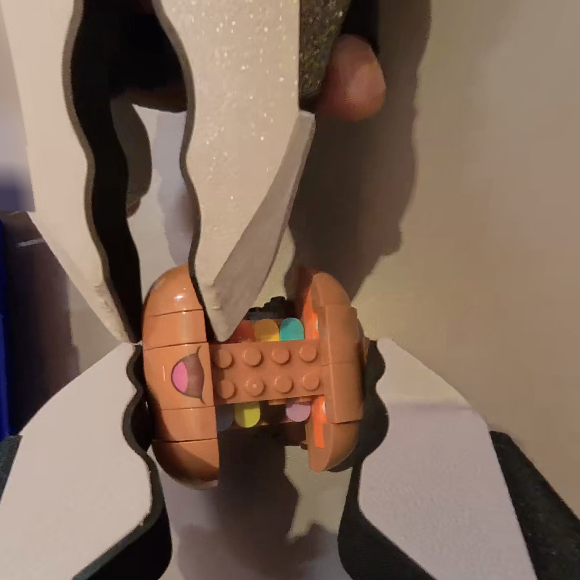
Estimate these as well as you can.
Operator: how much behind pixel (91, 21) is pixel (268, 427)
Use a full sentence.
Robot: The difference in camera distance, pixel (268, 427) minus pixel (91, 21), is 5.5cm.
Operator: Work out how far pixel (41, 105) is from the camera's viewpoint. Use a full sentence.
Robot: The camera sees pixel (41, 105) at a depth of 9.3cm.
Operator: Is the camera closer to pixel (554, 60) than to pixel (317, 329)?
Robot: no
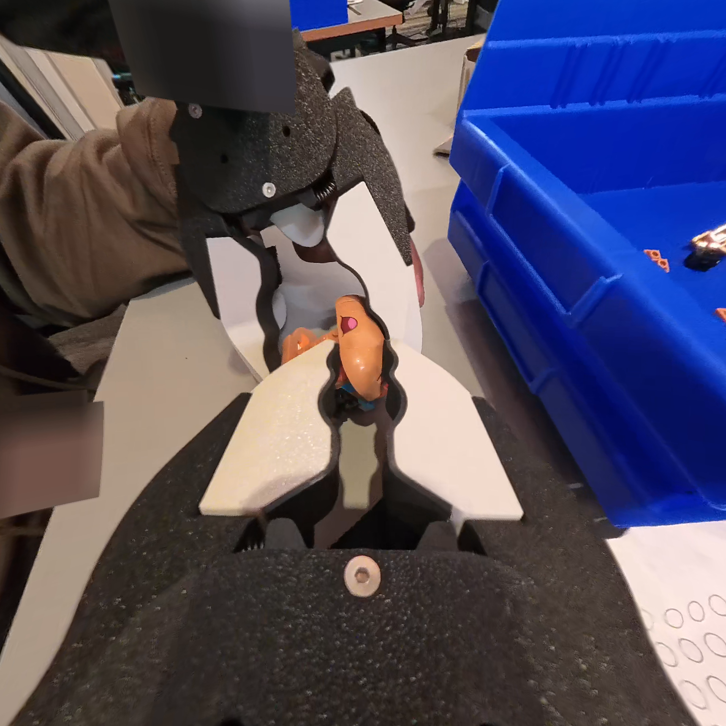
Operator: how much behind pixel (358, 130) is pixel (687, 168)
Use a full sentence.
Robot: The difference in camera distance, pixel (687, 168) minus pixel (358, 130), is 8.8cm.
Operator: Work out how far pixel (464, 470) is from the camera's viewpoint. Use a full sentence.
Robot: The camera sees pixel (464, 470) at a depth of 7.2cm.
Operator: Is the camera closer to pixel (586, 718) than to pixel (69, 194)?
Robot: yes
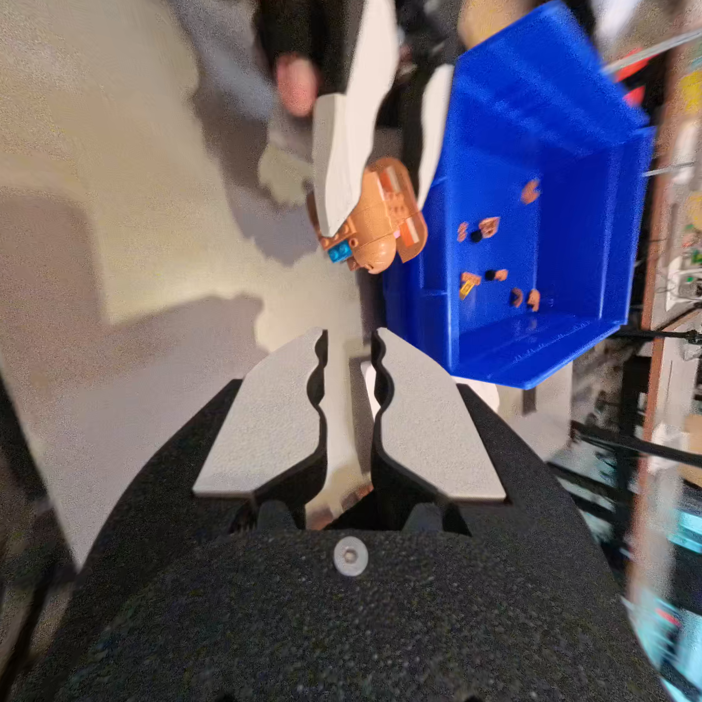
Operator: how much behind pixel (219, 386) is pixel (677, 162)
Use a full sentence.
Robot: The difference in camera distance, pixel (677, 162) minus pixel (219, 386), is 92.1cm.
Operator: Work out how far pixel (25, 665) is from the camera's viewpoint. Use a full sentence.
Robot: The camera sees pixel (25, 665) at a depth of 30.7cm.
Operator: Is the camera closer to pixel (357, 17) than to pixel (30, 623)?
Robot: yes
